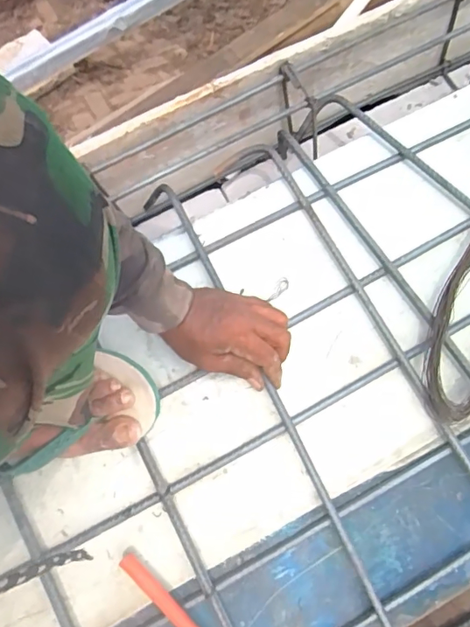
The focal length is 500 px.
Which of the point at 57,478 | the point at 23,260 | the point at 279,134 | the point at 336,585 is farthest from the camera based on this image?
the point at 279,134

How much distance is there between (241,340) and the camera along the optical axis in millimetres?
517

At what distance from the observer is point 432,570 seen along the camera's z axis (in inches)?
19.69

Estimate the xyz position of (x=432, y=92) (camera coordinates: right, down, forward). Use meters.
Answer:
(0.309, -0.342, 0.789)

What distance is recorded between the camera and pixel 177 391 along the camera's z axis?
0.582 m

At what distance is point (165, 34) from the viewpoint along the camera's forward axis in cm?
131.0

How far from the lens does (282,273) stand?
62.0 cm

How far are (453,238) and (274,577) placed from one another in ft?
1.476

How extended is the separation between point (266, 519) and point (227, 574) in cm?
6.8

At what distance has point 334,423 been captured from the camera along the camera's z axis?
55.4cm

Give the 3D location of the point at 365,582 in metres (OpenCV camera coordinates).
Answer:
(0.135, 0.280, 0.491)

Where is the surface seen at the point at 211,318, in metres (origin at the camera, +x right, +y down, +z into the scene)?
(-0.023, 0.007, 0.523)

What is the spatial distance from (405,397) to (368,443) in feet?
0.224

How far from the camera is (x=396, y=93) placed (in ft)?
2.613

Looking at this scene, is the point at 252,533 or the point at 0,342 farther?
the point at 252,533

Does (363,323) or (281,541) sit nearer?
(281,541)

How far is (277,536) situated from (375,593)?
119 millimetres

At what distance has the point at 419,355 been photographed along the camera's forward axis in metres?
0.562

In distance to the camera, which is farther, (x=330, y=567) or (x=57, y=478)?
(x=57, y=478)

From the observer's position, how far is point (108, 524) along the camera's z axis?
21.53 inches

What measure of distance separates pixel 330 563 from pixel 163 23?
1301mm

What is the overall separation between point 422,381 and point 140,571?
362mm

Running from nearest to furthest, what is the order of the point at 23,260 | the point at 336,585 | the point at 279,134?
1. the point at 23,260
2. the point at 336,585
3. the point at 279,134
